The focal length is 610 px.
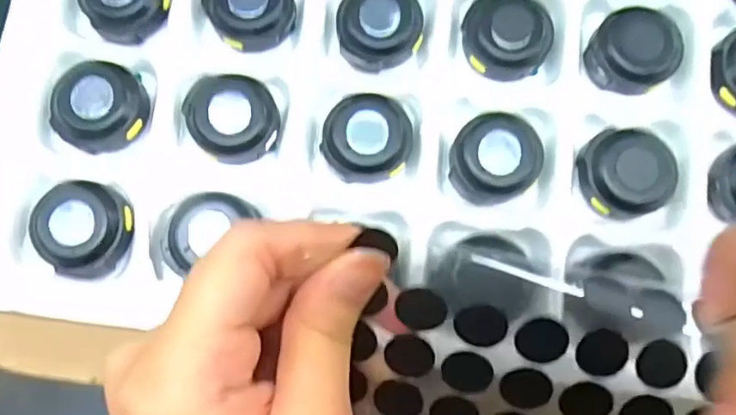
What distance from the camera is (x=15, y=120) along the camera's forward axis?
0.654 feet

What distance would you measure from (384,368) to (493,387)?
0.029 metres

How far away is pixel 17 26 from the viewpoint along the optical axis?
20.5 cm

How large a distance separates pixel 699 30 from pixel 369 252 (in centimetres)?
14.7

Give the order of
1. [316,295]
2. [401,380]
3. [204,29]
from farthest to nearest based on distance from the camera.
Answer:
[204,29] → [401,380] → [316,295]

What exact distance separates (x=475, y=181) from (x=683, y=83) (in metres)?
0.082

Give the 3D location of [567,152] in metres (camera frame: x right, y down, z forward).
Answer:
(0.066, -0.018, 0.201)

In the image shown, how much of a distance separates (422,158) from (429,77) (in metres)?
0.029

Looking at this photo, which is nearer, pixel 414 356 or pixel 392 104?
pixel 414 356

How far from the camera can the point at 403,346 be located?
0.544 feet

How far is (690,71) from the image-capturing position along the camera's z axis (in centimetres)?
20.8

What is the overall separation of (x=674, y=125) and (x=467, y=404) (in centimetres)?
11.7

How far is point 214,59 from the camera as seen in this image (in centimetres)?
20.8

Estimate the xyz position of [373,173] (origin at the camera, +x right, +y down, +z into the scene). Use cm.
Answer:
(0.2, -1.1, 20.1)

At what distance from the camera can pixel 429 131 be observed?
0.203m

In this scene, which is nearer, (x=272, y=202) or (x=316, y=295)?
(x=316, y=295)

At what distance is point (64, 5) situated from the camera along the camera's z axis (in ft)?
0.689

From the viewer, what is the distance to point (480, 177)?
0.197 metres

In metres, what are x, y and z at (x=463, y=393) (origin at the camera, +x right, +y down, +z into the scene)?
(0.026, 0.050, 0.167)

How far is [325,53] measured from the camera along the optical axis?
0.213 m

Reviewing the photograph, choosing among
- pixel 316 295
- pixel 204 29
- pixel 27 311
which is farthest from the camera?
pixel 204 29

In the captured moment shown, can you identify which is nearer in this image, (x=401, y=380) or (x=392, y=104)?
(x=401, y=380)

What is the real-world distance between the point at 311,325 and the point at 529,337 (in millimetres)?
56
